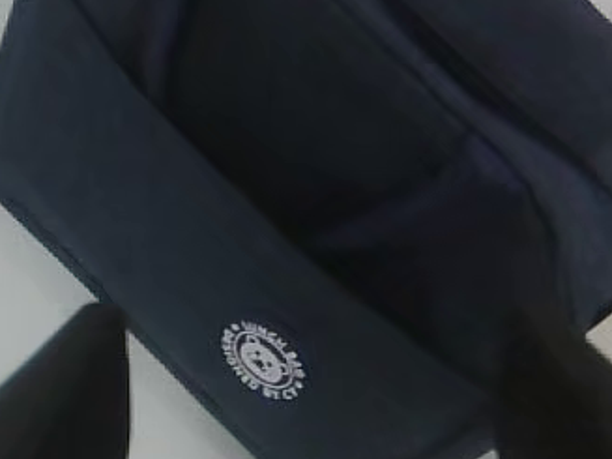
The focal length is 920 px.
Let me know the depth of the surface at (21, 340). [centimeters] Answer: 36.4
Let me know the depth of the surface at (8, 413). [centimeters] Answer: 9.2
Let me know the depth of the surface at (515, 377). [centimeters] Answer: 11.1
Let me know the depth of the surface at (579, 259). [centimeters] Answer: 22.4
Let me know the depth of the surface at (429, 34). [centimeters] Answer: 22.9
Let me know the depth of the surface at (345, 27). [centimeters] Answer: 21.8
